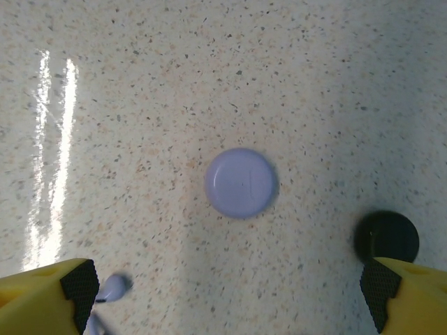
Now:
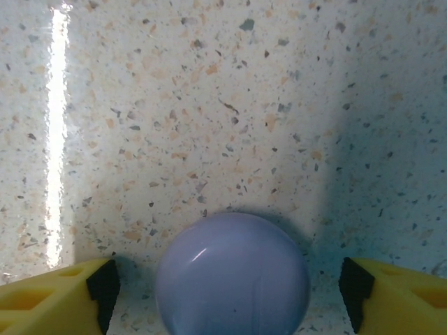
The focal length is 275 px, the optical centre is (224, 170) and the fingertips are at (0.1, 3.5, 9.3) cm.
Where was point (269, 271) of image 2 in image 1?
[255, 167]
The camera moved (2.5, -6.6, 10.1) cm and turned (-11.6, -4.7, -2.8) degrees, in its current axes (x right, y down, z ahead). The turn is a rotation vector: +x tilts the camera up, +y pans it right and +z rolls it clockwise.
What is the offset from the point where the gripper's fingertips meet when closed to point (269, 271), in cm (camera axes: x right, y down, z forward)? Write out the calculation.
In image 1: (255, 167)
Lens distortion: small
Without the rotation = (255, 167) rotated by (11.6, 4.7, 2.8) degrees = (281, 112)
Shift in y = 112 - 271 = -159 px
Pixels from centre = 112 - 170 = -58 px
Depth = (focal length * move down - pixels from centre * move ahead) / shift = (275 * (-6.6) - (-58) * 10.1) / (-159) = (-1815 - (-585.8)) / (-159) = -1229.2 / (-159) = 7.7 cm
Right of the camera = (x - centre x) * depth / focal length = (269 - 224) * 7.7 / 275 = 1.3 cm
Down from the camera = (y - centre y) * depth / focal length = (271 - 170) * 7.7 / 275 = 2.8 cm
From the fingertips = (right, down, depth) - fingertips = (1.3, 2.8, 7.7) - (0.1, 3.5, 9.3) = (1.2, -0.7, -1.6) cm
Would closing now pinch that exact spot? maybe
